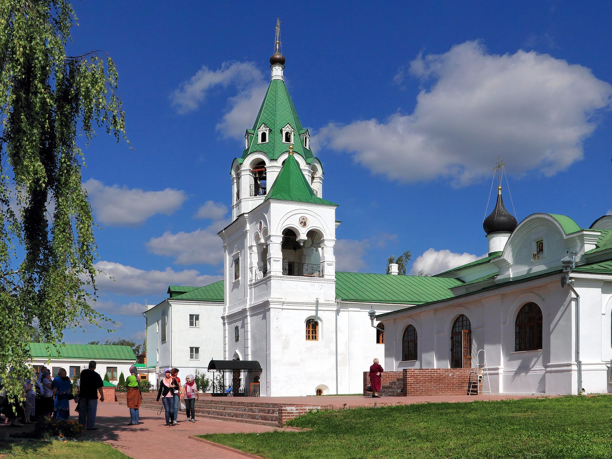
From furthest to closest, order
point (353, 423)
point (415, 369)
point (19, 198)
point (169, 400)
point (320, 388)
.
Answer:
1. point (320, 388)
2. point (415, 369)
3. point (169, 400)
4. point (353, 423)
5. point (19, 198)

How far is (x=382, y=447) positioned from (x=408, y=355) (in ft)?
64.8

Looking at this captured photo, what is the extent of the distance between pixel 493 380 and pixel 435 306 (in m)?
4.98

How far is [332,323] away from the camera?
35460 millimetres

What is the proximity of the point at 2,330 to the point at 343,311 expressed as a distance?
26.7 metres

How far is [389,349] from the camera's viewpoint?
32966mm

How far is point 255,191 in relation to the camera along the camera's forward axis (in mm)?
38578

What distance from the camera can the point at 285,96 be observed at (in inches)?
1558

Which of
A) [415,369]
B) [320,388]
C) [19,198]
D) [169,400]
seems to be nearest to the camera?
[19,198]

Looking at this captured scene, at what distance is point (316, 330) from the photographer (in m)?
35.3

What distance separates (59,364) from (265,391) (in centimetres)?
3092

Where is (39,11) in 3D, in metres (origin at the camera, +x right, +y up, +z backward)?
(-4.26, 3.50, -11.55)

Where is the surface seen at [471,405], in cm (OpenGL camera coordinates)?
(391, -415, -1708)

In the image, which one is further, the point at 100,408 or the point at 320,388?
the point at 320,388

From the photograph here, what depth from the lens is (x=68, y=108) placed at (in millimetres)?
12401

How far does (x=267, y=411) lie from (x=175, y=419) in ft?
7.68

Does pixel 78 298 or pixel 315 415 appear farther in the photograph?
pixel 315 415

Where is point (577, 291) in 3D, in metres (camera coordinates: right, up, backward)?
(7.65, -1.75, -20.29)

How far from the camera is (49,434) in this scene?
1379 centimetres

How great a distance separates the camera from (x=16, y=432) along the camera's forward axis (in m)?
14.9

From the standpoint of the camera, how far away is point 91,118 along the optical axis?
1241 cm

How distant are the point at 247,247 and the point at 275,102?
826 cm

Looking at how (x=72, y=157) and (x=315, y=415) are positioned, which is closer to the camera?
(x=72, y=157)
